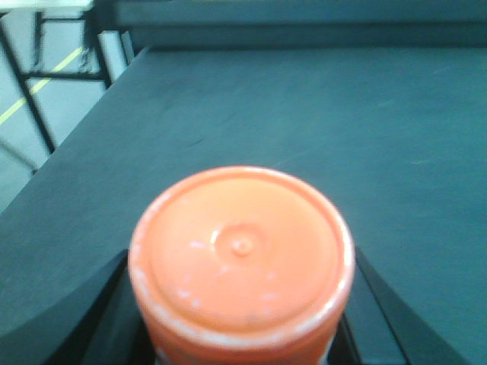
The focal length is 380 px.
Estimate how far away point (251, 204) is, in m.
0.095
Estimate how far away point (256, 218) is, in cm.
9.2
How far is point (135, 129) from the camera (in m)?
0.495
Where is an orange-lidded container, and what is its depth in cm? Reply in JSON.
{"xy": [240, 256], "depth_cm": 8.4}
